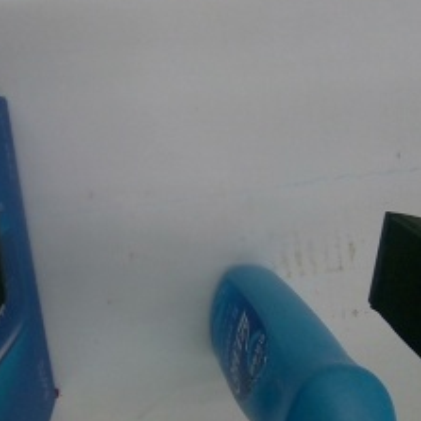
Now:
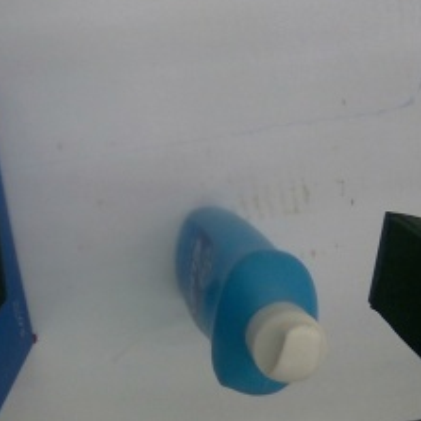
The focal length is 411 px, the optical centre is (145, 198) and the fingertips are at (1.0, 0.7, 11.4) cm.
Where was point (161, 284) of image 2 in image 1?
[193, 342]
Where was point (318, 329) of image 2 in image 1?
out of view
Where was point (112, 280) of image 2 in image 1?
[141, 336]
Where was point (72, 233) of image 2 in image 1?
[101, 286]
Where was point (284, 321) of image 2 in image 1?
out of view
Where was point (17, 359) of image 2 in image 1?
[42, 416]
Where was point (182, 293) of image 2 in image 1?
[215, 353]
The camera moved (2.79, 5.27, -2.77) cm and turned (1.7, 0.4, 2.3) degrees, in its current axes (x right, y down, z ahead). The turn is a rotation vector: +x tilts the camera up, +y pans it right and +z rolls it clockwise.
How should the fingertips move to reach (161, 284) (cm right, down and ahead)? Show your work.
In image 1: (193, 342)
Lens distortion: small
With the camera's turn undone = (193, 342) rotated by (-1.7, -0.4, -2.3) degrees = (197, 354)
Parallax in y = 354 - 284 = 70 px
Pixels from centre = 354 - 198 = 156 px
Depth = (focal length * move down - pixels from centre * move ahead) / parallax = (411 * 5.27 - 156 * (-2.77)) / 70 = (2165.97 - (-432.12)) / 70 = 2598.09 / 70 = 37.1 cm
Right of the camera = (x - centre x) * depth / focal length = (161 - 145) * 37.1 / 411 = 1.4 cm
Down from the camera = (y - centre y) * depth / focal length = (284 - 198) * 37.1 / 411 = 7.8 cm
From the fingertips = (right, down, depth) - fingertips = (1.4, 7.8, 37.1) - (1.0, 0.7, 11.4) = (0.4, 7.1, 25.7) cm
Between the fingers? no
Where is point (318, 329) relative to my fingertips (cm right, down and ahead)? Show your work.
In image 1: out of view, so can't triangulate
Depth ~ 16.4 cm
Right of the camera = (x - centre x) * depth / focal length = (318 - 145) * 16.4 / 411 = 6.9 cm
Down from the camera = (y - centre y) * depth / focal length = (329 - 198) * 16.4 / 411 = 5.2 cm
From the fingertips = (right, down, depth) - fingertips = (6.9, 5.2, 16.4) - (1.0, 0.7, 11.4) = (5.9, 4.5, 5.0) cm
Between the fingers? no
